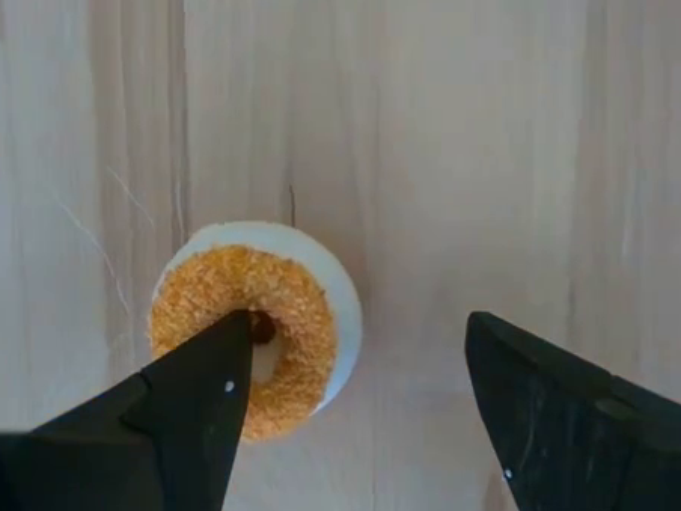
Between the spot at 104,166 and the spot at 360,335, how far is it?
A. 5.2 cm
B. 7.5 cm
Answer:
B.
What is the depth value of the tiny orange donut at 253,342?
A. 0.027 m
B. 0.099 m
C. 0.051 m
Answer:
B.
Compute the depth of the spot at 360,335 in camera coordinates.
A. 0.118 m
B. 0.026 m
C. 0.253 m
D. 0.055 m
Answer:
A.
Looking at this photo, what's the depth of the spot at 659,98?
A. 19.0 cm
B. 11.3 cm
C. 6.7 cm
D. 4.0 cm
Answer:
B.
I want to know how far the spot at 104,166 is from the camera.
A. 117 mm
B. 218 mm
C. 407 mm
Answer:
A.
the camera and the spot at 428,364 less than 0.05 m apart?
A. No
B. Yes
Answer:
A.
